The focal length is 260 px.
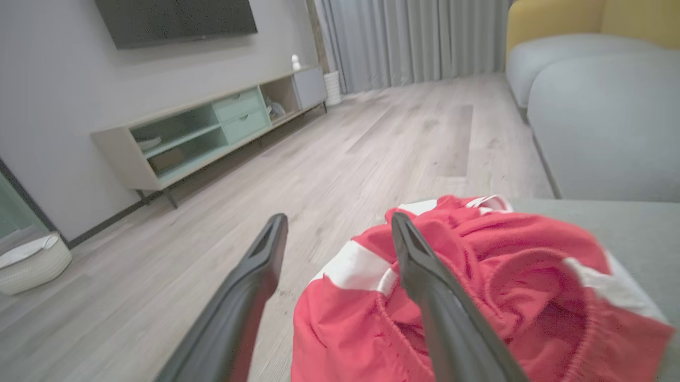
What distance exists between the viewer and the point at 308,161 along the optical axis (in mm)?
1731

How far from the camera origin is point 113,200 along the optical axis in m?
1.515

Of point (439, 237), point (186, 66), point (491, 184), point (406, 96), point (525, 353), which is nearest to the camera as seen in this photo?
point (525, 353)

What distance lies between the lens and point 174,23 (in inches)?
65.52

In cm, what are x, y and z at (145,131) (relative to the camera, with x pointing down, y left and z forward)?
(-44.6, 121.5, 158.5)

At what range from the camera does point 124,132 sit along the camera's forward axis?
1.258 m

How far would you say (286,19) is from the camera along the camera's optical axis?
2697 millimetres

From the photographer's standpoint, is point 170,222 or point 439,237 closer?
point 439,237

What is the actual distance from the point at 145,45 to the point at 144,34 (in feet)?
0.207

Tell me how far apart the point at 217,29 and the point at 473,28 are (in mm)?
2665

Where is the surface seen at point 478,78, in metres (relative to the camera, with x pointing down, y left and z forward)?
(-1.371, -1.528, 2.809)

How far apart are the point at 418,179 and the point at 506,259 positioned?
42.43 inches

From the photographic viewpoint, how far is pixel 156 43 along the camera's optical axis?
1.590 meters

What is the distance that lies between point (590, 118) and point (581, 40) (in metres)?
1.417

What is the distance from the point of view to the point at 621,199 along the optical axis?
432 millimetres

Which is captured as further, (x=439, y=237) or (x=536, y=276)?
(x=439, y=237)

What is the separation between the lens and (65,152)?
4.274 ft

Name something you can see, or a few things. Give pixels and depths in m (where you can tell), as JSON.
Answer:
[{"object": "white basket", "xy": [26, 259]}, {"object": "low cabinet", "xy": [201, 132], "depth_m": 1.667}, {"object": "television", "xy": [175, 20], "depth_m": 1.669}]
